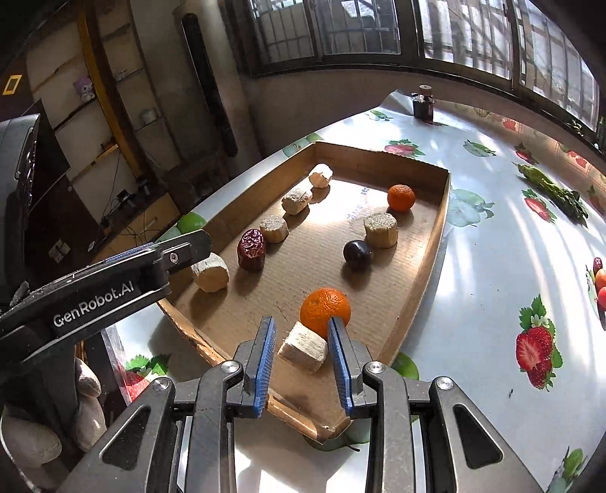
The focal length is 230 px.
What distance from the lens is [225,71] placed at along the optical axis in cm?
122.9

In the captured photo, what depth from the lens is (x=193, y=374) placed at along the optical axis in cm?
16.2

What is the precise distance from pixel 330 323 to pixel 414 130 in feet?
1.61

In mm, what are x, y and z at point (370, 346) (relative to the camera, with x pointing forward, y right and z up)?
(154, 51, -60)

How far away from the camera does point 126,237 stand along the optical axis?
48.96 inches

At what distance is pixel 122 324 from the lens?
0.668ft

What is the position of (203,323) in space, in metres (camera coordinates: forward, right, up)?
(0.192, -0.086, -0.055)

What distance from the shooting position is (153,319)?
0.20 meters

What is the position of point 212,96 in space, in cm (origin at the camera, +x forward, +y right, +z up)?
(130.1, -63.6, 121.4)

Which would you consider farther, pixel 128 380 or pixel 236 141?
pixel 236 141

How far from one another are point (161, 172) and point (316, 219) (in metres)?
1.82

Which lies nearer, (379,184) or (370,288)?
(370,288)

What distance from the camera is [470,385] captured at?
0.386 feet

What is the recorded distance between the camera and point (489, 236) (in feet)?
0.65

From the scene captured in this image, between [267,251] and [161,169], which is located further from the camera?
[161,169]

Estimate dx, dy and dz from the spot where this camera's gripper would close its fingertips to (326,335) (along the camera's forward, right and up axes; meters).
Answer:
(0.019, 0.017, -0.012)

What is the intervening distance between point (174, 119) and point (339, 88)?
1.23 meters

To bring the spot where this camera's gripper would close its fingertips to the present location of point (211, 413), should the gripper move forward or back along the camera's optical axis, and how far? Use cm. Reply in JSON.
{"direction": "back", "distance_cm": 7.6}

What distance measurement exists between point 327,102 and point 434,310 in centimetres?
154.0

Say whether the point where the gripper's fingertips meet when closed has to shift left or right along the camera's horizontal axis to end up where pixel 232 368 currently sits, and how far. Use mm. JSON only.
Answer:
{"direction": "left", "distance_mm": 25}

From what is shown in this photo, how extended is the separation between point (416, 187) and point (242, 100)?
1801 mm

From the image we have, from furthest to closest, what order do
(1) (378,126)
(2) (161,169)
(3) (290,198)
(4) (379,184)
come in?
(2) (161,169), (1) (378,126), (4) (379,184), (3) (290,198)

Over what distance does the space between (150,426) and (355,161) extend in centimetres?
33.6

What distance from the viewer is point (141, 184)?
1.40 meters

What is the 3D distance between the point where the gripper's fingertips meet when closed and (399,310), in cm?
8.7

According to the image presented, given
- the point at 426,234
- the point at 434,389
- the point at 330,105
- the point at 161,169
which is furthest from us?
the point at 161,169

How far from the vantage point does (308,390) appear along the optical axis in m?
0.14
